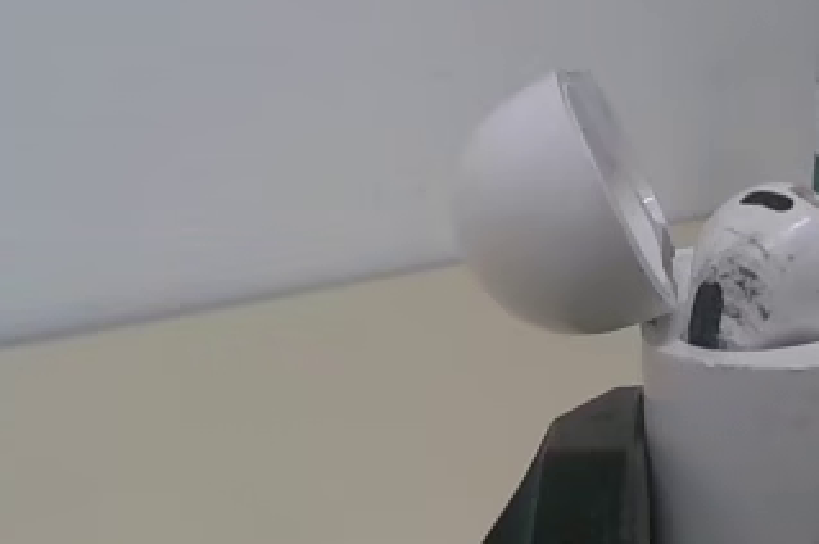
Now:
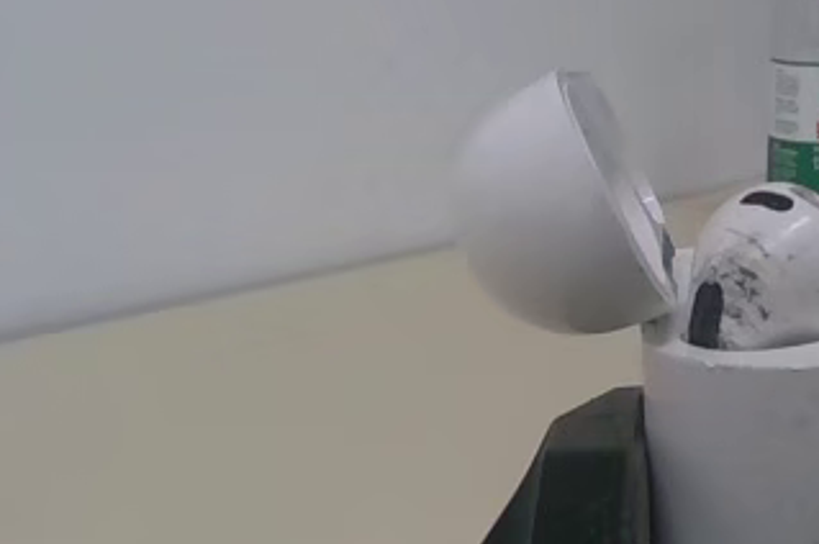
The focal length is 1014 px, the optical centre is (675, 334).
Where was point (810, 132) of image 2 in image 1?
out of view
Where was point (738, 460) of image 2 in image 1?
moved
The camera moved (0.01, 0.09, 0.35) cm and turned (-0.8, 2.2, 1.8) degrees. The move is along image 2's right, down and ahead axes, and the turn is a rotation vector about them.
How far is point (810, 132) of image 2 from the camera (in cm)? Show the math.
Match in image 1: out of view, so can't triangulate
Depth ≈ 70.1 cm
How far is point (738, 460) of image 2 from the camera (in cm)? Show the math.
Match in image 1: it moved, so can't triangulate
Depth ≈ 7.7 cm
